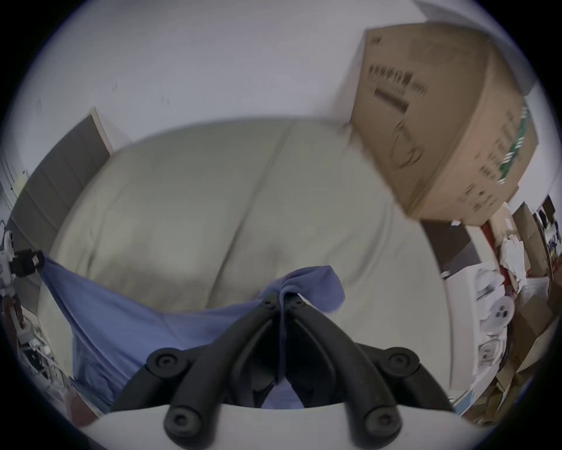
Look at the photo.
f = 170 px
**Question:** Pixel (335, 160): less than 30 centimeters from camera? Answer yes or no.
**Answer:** no

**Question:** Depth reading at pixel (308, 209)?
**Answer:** Seen from the camera, pixel (308, 209) lies at a depth of 33.7 centimeters.

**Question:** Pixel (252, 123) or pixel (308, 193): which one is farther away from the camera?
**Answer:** Comparing pixel (308, 193) and pixel (252, 123), the more distant object is pixel (252, 123).

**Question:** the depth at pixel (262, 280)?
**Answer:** Seen from the camera, pixel (262, 280) lies at a depth of 25.3 centimeters.

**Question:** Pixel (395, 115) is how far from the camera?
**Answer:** Pixel (395, 115) lies at roughly 33.5 centimeters from the camera.

